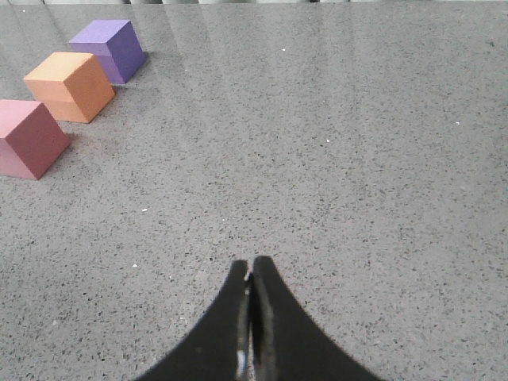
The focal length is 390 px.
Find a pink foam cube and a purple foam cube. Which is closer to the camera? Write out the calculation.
Pink foam cube: pixel (32, 139), depth: about 40.8 cm
Purple foam cube: pixel (108, 39), depth: about 49.2 cm
Compare the depths: 40.8 < 49.2
Closer: pink foam cube
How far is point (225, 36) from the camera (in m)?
0.575
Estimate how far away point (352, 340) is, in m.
0.254
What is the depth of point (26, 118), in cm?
39.8
